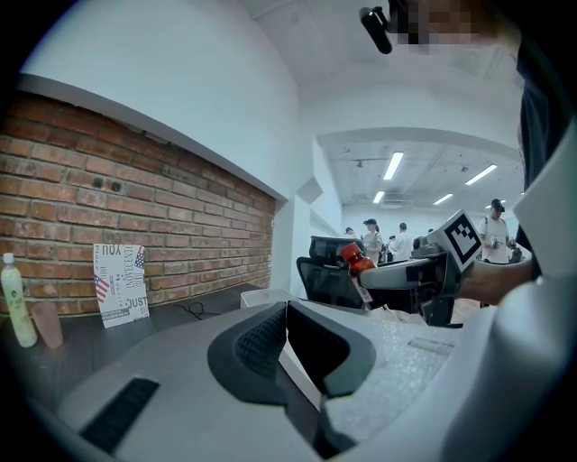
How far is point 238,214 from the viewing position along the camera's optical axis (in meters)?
0.852

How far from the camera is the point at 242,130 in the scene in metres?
0.641

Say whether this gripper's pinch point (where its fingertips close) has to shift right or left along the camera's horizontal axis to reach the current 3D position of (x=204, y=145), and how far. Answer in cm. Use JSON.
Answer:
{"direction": "left", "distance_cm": 36.5}

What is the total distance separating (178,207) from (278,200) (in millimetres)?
855

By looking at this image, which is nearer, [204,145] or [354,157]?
[204,145]

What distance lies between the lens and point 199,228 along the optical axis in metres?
0.614

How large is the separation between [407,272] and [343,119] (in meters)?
1.619

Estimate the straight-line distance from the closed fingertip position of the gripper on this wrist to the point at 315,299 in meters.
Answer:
0.986

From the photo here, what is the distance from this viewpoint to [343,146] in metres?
2.474

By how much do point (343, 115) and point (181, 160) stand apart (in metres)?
1.528

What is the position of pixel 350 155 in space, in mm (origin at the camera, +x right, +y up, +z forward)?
(1391, 1763, 2719)

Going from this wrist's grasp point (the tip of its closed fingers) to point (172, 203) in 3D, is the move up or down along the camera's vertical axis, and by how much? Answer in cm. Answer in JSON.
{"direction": "up", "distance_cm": 18.2}

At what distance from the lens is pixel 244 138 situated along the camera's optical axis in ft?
2.173

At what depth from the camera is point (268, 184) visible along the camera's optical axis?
90.3cm

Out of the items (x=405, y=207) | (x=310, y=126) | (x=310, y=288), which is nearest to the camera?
(x=310, y=288)

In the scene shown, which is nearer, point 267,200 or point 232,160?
point 232,160

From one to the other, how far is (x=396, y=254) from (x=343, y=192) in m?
2.532

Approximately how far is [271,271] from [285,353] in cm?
98.4

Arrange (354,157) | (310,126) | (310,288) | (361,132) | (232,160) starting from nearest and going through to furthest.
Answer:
(232,160) < (310,288) < (361,132) < (310,126) < (354,157)

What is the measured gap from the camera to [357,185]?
3881mm

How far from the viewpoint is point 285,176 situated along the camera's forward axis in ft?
3.641

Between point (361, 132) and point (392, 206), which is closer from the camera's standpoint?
point (361, 132)

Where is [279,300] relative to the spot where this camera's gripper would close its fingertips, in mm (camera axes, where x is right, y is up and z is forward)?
(-44, -209, 388)

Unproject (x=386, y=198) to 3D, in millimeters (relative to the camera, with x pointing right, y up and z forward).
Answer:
(3363, 1205, 4073)

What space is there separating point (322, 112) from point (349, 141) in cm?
46.3

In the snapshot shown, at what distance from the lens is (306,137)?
119.5cm

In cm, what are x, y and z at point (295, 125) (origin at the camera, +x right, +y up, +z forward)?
(6.6, 117.6, 127.3)
